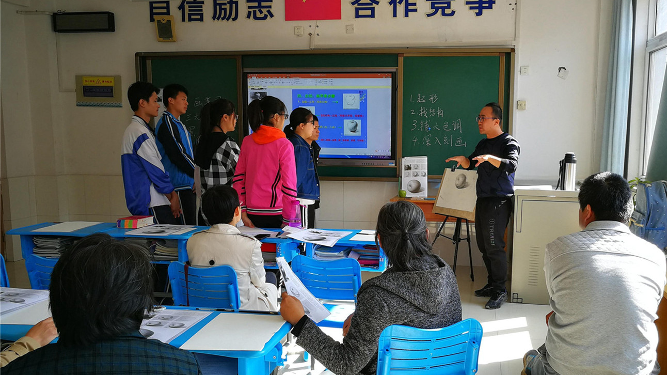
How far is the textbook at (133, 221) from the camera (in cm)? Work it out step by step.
Edges: (116, 222), (154, 222)
Actual span ≈ 26.4 cm
Span in the image = 154 - 116 = 38 px
Focal length ≈ 600 px
Distance = focal length × actual span / span in the image = 600 × 26.4 / 38 = 416.8 cm
